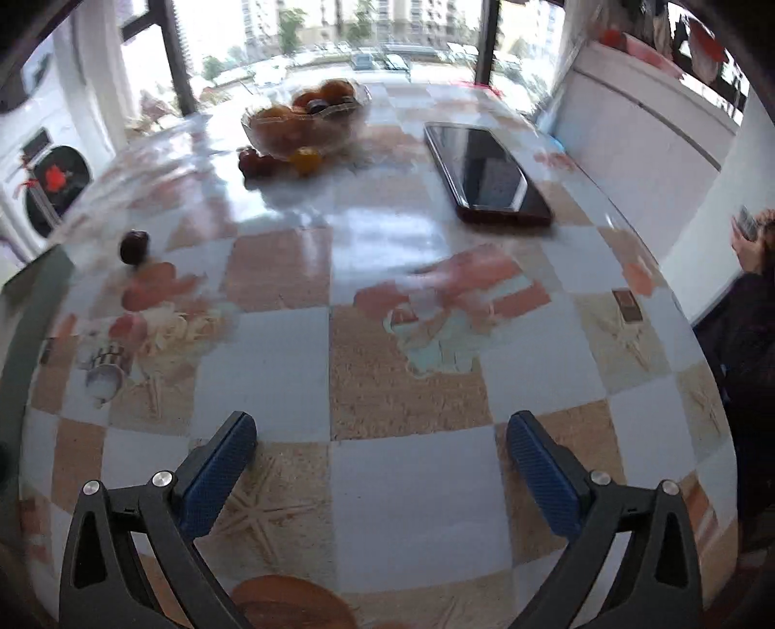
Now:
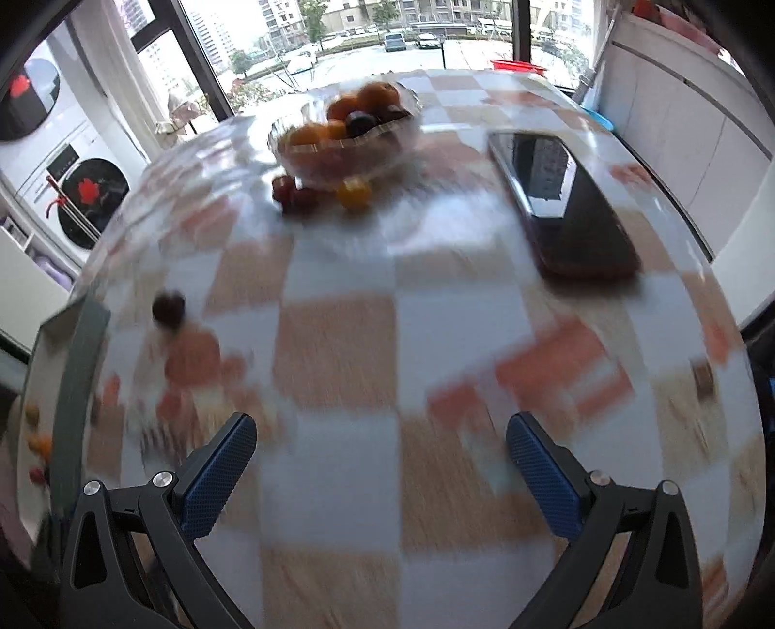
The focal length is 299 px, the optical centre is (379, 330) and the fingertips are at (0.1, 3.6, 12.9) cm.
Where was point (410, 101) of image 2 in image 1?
[361, 95]
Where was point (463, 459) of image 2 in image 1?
[388, 341]
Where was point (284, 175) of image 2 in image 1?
[248, 147]
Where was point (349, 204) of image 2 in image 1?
[302, 168]
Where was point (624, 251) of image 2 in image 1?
[537, 204]
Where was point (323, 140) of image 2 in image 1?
[287, 114]
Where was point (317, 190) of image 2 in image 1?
[276, 159]
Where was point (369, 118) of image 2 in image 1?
[326, 106]
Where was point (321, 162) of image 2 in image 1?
[282, 134]
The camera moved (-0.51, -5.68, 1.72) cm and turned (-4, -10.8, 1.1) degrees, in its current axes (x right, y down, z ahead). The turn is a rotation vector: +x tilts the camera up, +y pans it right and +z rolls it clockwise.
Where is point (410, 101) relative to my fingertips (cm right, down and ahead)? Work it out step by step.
In image 1: (361, 95)
Lens distortion: too large to triangulate
Depth by eye ≈ 18.6 cm
Right of the camera ≈ 2.4 cm
Down from the camera ≈ -18.3 cm
Offset = (right, down, depth) - fingertips = (2.4, -18.3, 18.6) - (0.1, 3.6, 12.9) = (2.3, -21.9, 5.7) cm
Between the fingers? no
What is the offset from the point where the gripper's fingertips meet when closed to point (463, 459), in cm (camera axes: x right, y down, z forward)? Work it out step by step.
In image 1: (388, 341)
Lens distortion: too large to triangulate
Depth by eye ≈ 11.3 cm
Right of the camera ≈ 3.5 cm
Down from the camera ≈ 5.4 cm
Offset = (right, down, depth) - fingertips = (3.5, 5.4, 11.3) - (0.1, 3.6, 12.9) = (3.4, 1.8, -1.6) cm
Between the fingers? maybe
